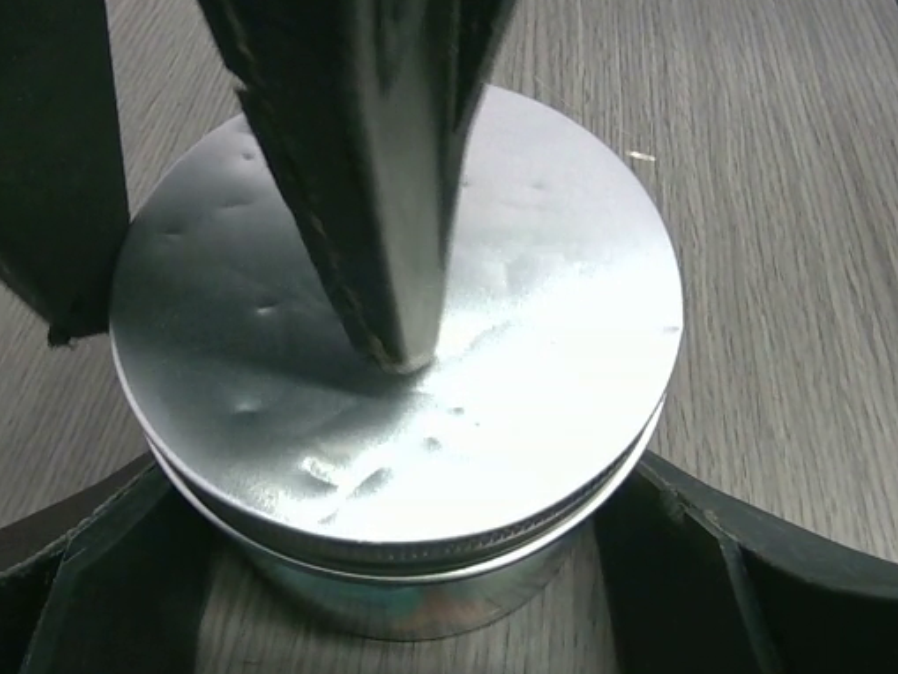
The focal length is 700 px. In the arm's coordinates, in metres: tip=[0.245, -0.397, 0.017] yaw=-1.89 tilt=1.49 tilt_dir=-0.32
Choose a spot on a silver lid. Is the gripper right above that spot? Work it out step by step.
Silver lid: pixel (320, 450)
Going straight down, the gripper lands at: (411, 461)
Gap right in the picture ≈ -0.008 m
Gap up in the picture ≈ -0.030 m
Picture right, in the arm's axes = (cos(yaw), sin(yaw)) = (cos(-1.89), sin(-1.89)) = (-0.314, -0.949)
Picture up, in the arm's axes = (-sin(yaw), cos(yaw)) = (0.949, -0.314)
Move = gap right × picture right + gap up × picture up = -0.008 × (-0.314, -0.949) + (-0.030) × (0.949, -0.314) = (-0.026, 0.017) m
New position = tip + move = (0.245, -0.397) + (-0.026, 0.017) = (0.219, -0.380) m
Distance to move = √((-0.026)² + 0.017²) = 0.031 m
Lined up (within 0.02 m)? 0.031 ≥ 0.02, so no
